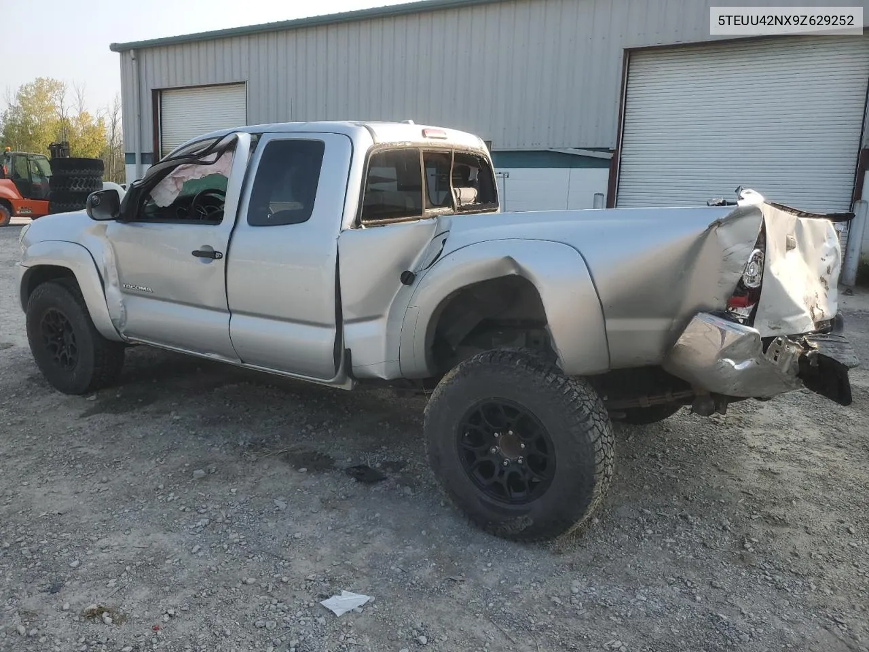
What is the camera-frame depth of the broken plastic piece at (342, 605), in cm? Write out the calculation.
Edges: (320, 602), (370, 597)
Physical size parallel to the image plane ≈ 19.8 cm
Size in the image = √((370 − 320)² + (602 − 597)²) = 50 px
Focal length ≈ 670 px
Depth = focal length × physical size / size in the image = 670 × 19.8 / 50 = 265.3 cm
